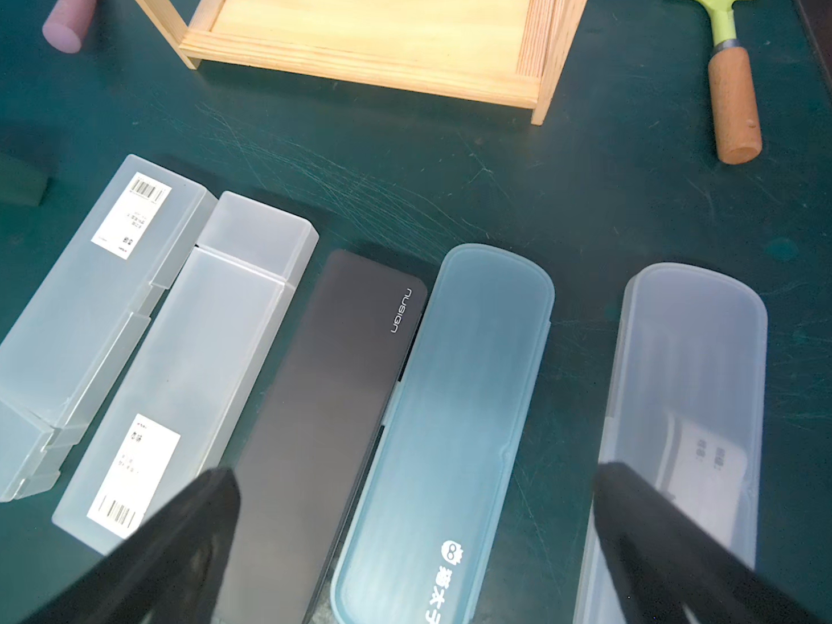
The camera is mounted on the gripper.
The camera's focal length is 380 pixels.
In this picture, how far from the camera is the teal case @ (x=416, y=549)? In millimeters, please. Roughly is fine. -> 210 mm
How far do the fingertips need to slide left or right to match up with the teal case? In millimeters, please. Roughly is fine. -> Right: 5 mm
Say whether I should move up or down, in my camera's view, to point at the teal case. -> Down
